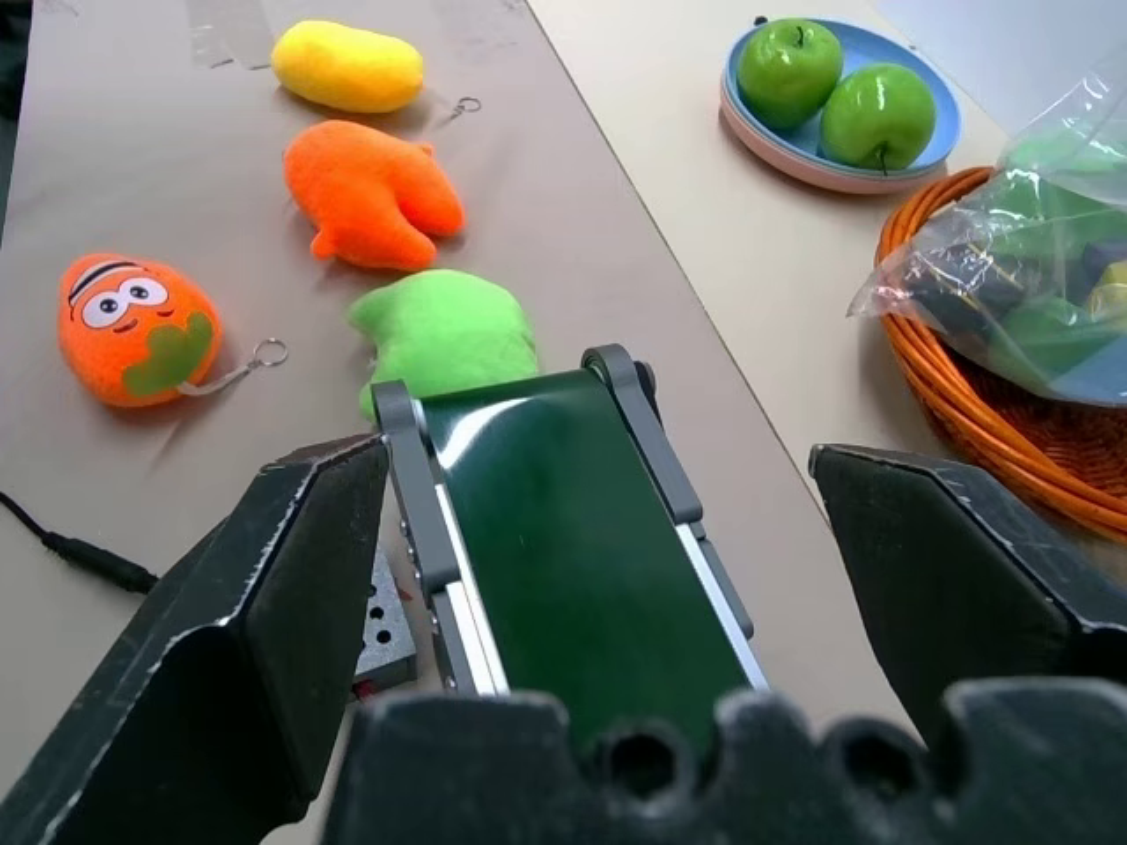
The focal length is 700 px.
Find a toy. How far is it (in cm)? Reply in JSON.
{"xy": [347, 66], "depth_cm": 44.7}
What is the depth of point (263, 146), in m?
0.45
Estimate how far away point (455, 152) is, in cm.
47.3
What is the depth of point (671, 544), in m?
0.26
